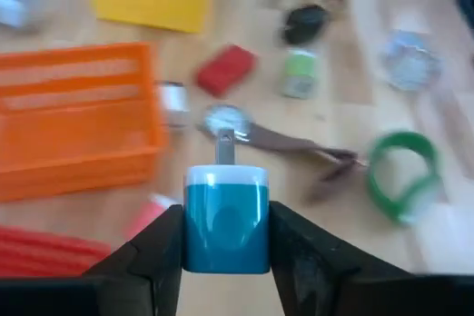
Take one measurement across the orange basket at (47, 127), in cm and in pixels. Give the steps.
Physical size ≈ 11.1 cm
Edge pixels: (29, 52), (44, 195)
Apparent size = √((44 − 29)² + (195 − 52)²) = 144 px
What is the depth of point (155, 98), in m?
0.206
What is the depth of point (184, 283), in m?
0.196
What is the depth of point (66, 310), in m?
0.035
